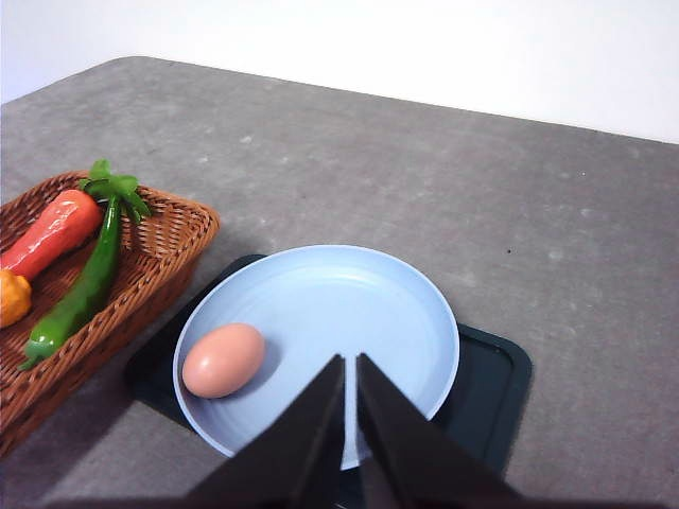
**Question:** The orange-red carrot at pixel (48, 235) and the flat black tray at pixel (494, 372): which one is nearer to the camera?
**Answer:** the flat black tray

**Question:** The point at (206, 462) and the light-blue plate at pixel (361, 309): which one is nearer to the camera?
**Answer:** the point at (206, 462)

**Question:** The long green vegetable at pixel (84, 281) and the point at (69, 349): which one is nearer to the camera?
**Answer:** the point at (69, 349)

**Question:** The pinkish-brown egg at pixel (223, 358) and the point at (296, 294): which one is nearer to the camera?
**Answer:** the pinkish-brown egg at pixel (223, 358)

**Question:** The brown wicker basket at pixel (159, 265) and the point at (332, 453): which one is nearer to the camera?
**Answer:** the point at (332, 453)

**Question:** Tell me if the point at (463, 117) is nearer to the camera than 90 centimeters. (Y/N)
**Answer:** Y

